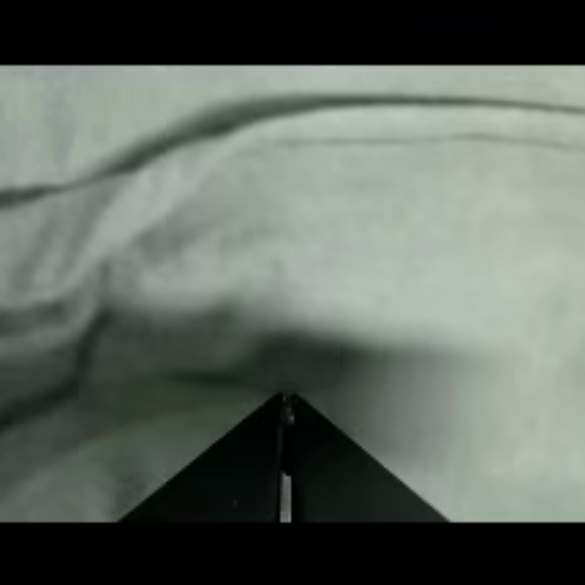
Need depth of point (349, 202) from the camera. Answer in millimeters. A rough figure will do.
176 millimetres
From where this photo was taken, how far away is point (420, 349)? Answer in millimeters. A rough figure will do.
182 millimetres
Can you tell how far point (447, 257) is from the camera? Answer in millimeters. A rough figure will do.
180 millimetres
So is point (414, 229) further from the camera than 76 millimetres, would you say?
yep
